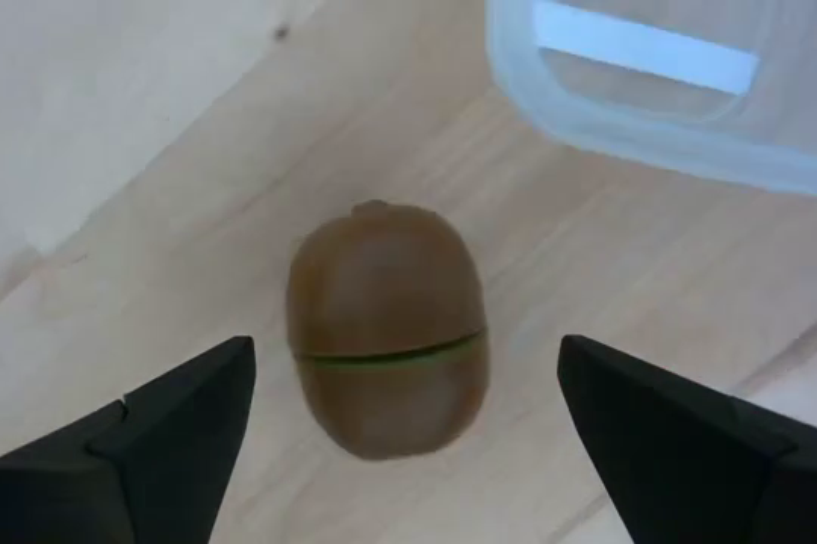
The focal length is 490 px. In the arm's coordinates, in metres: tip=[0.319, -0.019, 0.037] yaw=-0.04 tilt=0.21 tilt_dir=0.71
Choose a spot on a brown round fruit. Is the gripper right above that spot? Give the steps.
Brown round fruit: at (388, 351)
Going straight down, the gripper lands at: (410, 359)
Error right in the image ≈ -0.005 m
Error up in the image ≈ 0.002 m
Image right, in the arm's axes = (cos(yaw), sin(yaw)) = (cos(-0.04), sin(-0.04)) = (0.999, -0.040)
Image up, in the arm's axes = (-sin(yaw), cos(yaw)) = (0.040, 0.999)
Move = error right × image right + error up × image up = -0.005 × (0.999, -0.040) + 0.002 × (0.040, 0.999) = (-0.005, 0.002) m
New position = tip + move = (0.319, -0.019) + (-0.005, 0.002) = (0.314, -0.017) m
Length of the move = √((-0.005)² + 0.002²) = 0.005 m
Lined up (within 0.02 m)? 0.005 < 0.02, so yes
